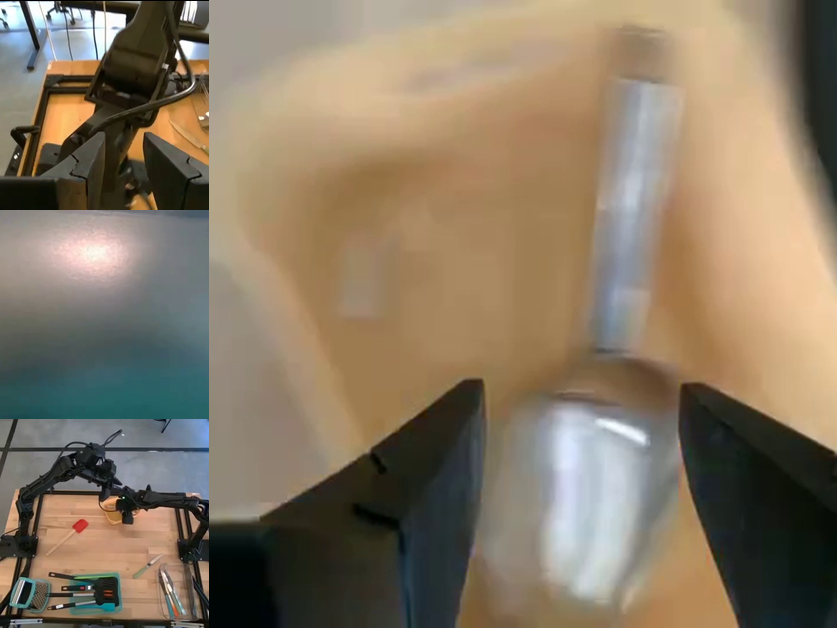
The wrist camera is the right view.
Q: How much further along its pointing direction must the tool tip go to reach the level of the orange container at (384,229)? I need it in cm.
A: The orange container at (384,229): 9.6 centimeters.
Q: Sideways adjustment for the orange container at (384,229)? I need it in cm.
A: Around 6.3 centimeters left.
